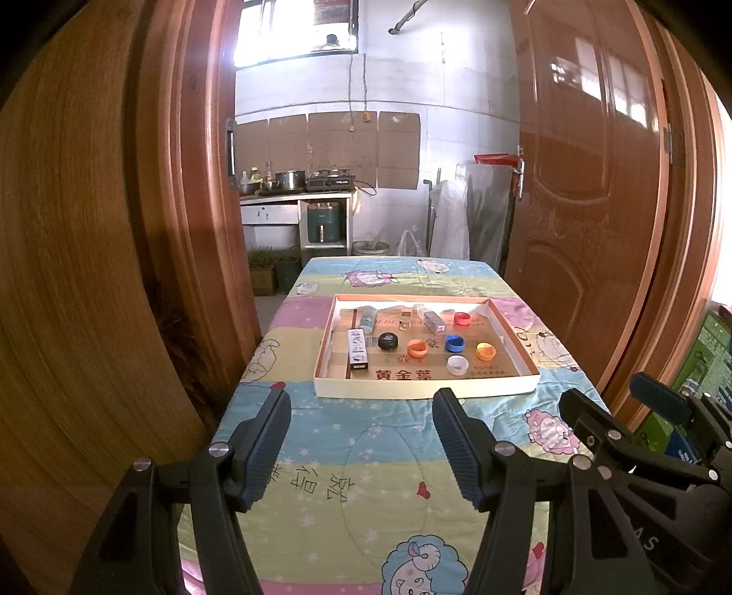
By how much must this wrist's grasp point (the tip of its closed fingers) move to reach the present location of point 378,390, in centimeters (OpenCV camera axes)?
(1.8, 5.0, 20.1)

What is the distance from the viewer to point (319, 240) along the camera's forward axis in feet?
6.286

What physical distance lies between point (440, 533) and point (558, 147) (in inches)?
43.34

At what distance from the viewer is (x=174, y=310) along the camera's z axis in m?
0.280

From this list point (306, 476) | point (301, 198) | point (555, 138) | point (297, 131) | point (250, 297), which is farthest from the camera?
point (297, 131)

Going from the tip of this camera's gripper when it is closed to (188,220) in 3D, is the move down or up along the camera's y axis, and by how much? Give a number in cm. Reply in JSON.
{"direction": "up", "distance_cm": 14.3}

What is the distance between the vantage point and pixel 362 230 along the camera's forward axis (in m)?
2.238

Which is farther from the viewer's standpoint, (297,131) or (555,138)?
(297,131)

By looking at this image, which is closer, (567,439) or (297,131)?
(567,439)

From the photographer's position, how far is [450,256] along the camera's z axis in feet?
5.231

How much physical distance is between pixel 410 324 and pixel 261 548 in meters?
0.398

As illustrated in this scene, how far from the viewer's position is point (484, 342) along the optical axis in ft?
1.429

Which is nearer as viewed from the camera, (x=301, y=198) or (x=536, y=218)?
(x=536, y=218)

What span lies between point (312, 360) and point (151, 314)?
240 millimetres

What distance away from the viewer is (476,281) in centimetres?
67.6

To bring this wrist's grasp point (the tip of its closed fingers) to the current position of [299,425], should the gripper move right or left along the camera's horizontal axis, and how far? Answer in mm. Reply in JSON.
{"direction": "left", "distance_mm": 72}

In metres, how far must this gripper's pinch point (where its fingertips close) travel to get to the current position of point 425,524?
0.174

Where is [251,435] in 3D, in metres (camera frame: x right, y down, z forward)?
(-0.037, 0.039, 0.084)

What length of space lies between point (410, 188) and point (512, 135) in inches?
42.65

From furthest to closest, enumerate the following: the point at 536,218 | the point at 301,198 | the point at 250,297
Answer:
the point at 301,198
the point at 536,218
the point at 250,297

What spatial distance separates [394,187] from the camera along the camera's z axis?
208.9 centimetres

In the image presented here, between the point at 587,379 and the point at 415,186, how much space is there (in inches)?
82.57

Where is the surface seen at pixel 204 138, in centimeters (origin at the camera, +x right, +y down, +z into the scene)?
(-18.2, -20.8, 23.5)

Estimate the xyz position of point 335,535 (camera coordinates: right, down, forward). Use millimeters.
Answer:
(-24, 188, 192)

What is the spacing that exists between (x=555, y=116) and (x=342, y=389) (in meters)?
1.101

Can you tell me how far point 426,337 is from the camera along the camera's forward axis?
446 millimetres

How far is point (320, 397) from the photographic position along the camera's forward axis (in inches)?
13.40
